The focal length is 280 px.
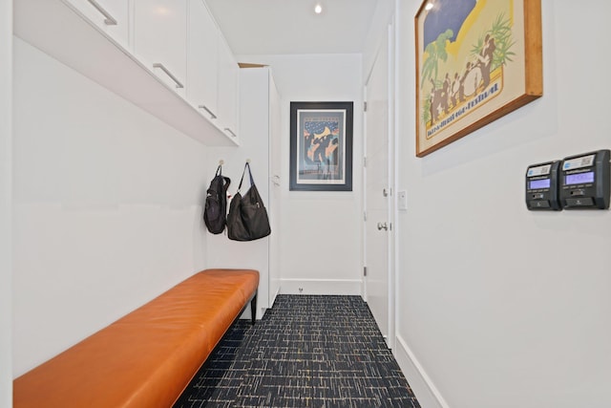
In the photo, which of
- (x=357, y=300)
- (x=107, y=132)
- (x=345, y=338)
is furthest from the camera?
(x=357, y=300)

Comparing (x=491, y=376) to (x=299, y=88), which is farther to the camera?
(x=299, y=88)

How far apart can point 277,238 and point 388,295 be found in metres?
1.20

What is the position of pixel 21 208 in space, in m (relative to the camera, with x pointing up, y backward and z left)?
(-0.02, -0.93, 0.95)

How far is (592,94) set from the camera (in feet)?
1.81

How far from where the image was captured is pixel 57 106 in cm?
106

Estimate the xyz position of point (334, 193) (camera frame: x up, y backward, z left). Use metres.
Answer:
(0.11, -3.02, -0.32)

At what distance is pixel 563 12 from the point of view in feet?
2.01

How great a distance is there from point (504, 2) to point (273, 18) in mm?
2224

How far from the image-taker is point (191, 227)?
2.13 m

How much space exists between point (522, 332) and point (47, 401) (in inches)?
52.2

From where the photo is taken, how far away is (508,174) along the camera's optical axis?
2.57 feet

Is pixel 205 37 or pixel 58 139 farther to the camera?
pixel 205 37

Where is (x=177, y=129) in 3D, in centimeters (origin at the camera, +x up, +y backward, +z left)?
(52, -192, 89)

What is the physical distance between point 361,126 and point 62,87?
2.49 m

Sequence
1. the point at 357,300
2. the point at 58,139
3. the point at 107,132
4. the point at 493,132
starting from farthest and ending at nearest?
the point at 357,300 > the point at 107,132 > the point at 58,139 > the point at 493,132

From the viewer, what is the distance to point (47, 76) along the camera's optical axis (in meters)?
1.01

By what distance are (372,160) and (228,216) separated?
4.39ft

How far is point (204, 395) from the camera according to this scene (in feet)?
4.74

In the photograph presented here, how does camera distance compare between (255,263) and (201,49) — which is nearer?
(201,49)

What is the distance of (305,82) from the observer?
3.05 m

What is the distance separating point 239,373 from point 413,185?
4.83 ft

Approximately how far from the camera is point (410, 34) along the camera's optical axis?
1.56 metres
